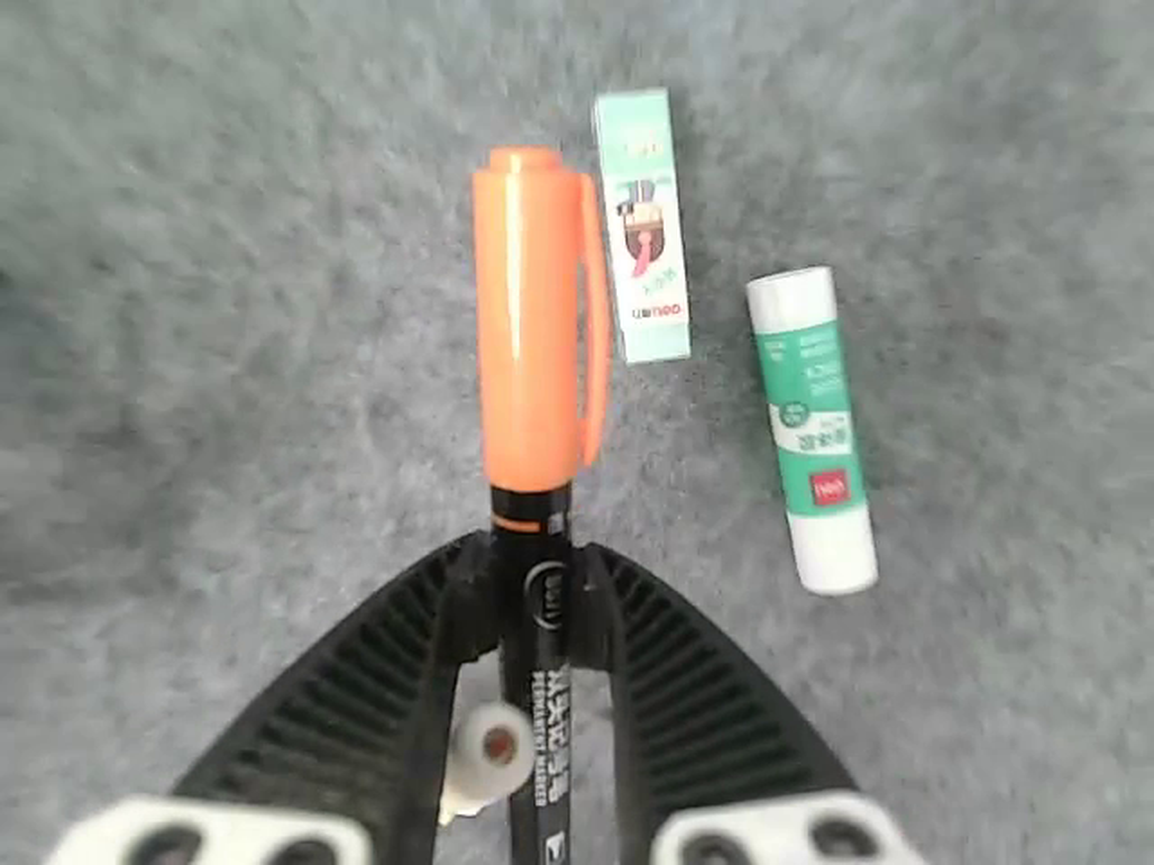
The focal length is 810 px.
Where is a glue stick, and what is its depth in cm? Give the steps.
Location: (812, 429)
Opposite edges: (787, 273), (838, 595)
Size in pixels = √((838 − 787)² + (595 − 273)²) = 326 px
Real size ≈ 8.2 cm
Depth = focal length × real size / size in pixels = 810 × 8.2 / 326 = 20.4 cm
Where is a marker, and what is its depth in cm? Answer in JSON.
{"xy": [536, 343], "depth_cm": 11.2}
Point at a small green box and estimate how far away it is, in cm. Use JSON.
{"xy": [642, 226], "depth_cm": 18.6}
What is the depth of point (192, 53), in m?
0.183
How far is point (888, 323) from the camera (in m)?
0.214
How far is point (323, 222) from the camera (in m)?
0.193
